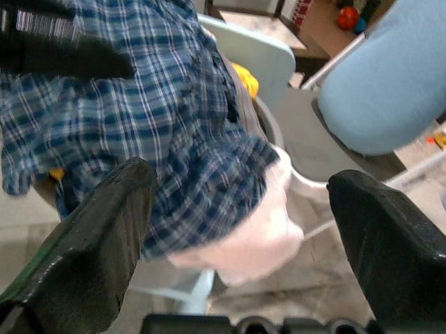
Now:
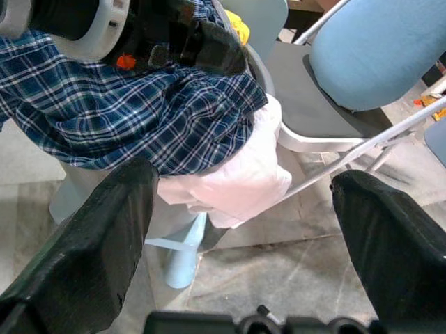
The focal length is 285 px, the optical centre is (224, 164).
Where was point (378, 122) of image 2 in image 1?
[391, 165]
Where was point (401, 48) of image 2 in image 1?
[409, 95]
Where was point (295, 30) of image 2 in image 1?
[302, 75]
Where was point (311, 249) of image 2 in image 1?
[327, 297]
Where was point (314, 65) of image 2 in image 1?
[323, 110]
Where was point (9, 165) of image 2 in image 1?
[22, 205]
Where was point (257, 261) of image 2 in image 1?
[269, 310]
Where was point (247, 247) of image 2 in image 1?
[259, 294]
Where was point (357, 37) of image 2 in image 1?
[364, 84]
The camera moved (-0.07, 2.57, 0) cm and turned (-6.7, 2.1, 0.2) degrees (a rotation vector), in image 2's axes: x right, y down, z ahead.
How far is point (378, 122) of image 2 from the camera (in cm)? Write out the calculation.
In image 1: (391, 165)
Lens distortion: small
Without the rotation = (391, 165) rotated by (6.7, -2.1, -0.2) degrees = (378, 131)
Parallax in y = 131 - 122 = 9 px, too small to triangulate
Depth ≈ 75.5 cm
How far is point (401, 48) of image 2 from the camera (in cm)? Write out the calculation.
In image 1: (409, 95)
Lens distortion: small
Without the rotation = (409, 95) rotated by (6.7, -2.1, -0.2) degrees = (400, 60)
Parallax in y = 60 - 48 = 12 px
Pixels from centre = 60 - 164 = -104 px
Depth = (focal length · move down - pixels from centre · move ahead) / parallax = (285 · 2.57 - (-104) · 0) / 12 = (732.45 - 0) / 12 = 732.45 / 12 = 61.0 cm
